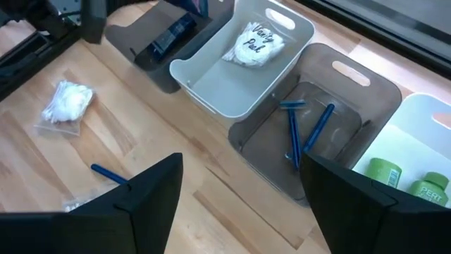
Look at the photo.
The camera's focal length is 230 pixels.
the packet lateral offset from jaws: 44 millimeters to the right.
vertical error from the gripper's centerline to the packet, wrist view: 51 millimeters up.
jaw tips to the packet forward along the tool axis: 309 millimeters.
